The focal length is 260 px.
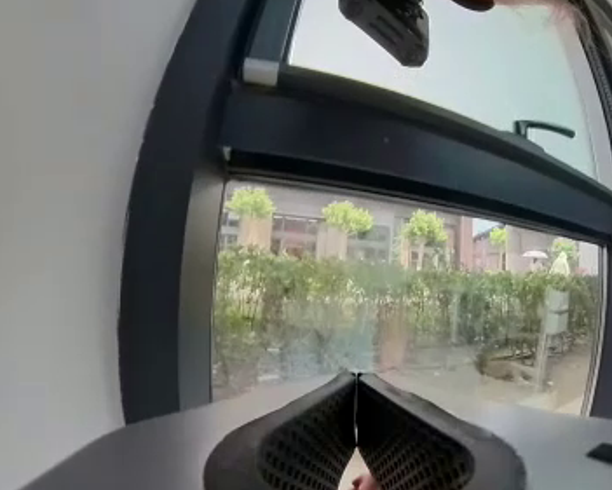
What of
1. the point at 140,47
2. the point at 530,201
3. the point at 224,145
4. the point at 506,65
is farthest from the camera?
the point at 506,65

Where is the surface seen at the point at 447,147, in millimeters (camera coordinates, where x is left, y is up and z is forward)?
(-158, 113, 262)

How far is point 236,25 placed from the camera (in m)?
0.188

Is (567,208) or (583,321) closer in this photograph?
(567,208)

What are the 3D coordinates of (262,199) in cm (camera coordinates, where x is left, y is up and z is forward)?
(5.4, 5.5, 32.4)

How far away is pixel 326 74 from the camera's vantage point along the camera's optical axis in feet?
0.737

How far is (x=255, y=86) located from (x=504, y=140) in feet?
0.987

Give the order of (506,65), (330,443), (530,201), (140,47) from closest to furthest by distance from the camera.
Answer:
(330,443) → (140,47) → (530,201) → (506,65)

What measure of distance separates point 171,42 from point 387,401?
0.267 m

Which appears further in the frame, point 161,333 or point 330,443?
point 161,333

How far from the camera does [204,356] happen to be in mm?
258

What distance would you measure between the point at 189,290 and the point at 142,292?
3.6 centimetres

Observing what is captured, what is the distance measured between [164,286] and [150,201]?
5.7 centimetres

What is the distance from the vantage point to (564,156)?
0.391m

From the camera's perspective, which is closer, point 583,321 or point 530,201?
point 530,201

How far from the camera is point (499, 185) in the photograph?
0.274 m

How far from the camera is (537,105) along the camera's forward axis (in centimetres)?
38.7

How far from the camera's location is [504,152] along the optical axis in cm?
27.7

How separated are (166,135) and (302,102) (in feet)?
0.425

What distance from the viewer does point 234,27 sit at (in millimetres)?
186

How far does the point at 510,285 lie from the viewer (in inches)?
15.34

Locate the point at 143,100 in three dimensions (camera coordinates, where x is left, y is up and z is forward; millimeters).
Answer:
(116, 99, 162)

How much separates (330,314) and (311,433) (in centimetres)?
26.6
